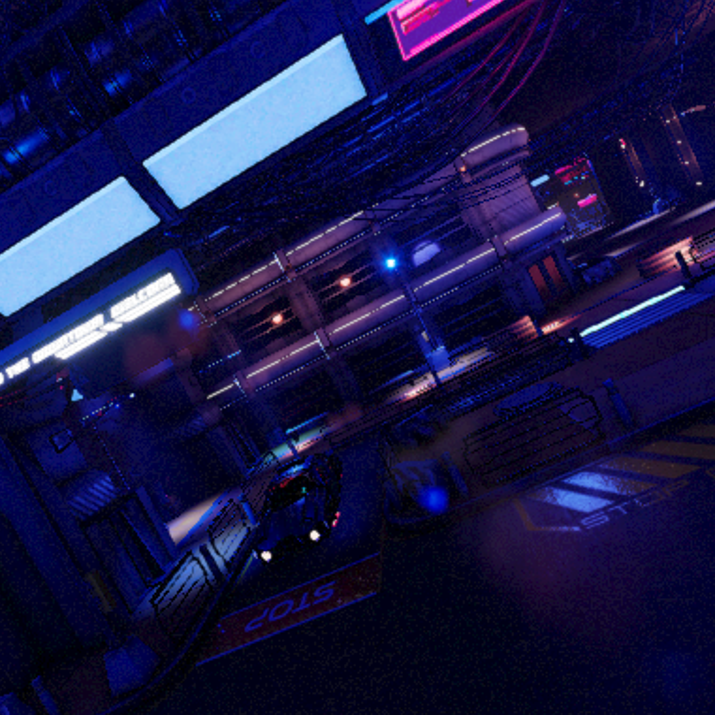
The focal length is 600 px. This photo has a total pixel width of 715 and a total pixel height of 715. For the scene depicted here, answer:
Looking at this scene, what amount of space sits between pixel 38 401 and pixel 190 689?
10943mm

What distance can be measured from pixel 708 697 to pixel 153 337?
371 inches

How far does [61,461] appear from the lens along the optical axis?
58.7ft

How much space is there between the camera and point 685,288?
23564mm

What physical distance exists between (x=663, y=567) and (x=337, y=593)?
6.10 metres

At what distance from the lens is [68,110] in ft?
39.7

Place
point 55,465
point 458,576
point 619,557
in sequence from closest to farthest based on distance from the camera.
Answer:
point 619,557, point 458,576, point 55,465

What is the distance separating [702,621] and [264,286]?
1086 inches

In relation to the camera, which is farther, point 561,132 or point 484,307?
point 561,132

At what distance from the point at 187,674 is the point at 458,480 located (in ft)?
22.7

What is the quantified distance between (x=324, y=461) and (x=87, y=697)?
8384 mm

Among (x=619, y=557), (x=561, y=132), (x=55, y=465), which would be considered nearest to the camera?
(x=619, y=557)

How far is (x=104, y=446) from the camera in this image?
24.5 meters

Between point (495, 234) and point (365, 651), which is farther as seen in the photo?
point (495, 234)

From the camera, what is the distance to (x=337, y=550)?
14.3 m

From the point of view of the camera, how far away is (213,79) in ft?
38.3

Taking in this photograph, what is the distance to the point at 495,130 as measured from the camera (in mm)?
31118

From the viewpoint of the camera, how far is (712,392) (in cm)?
1280

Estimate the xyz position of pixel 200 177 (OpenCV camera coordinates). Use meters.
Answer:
(-3.37, -3.75, 12.68)

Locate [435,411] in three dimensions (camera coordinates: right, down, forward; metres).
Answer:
(2.41, 1.79, 19.67)

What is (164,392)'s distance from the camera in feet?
97.5

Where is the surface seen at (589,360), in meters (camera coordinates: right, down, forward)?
(7.05, 0.17, 19.54)
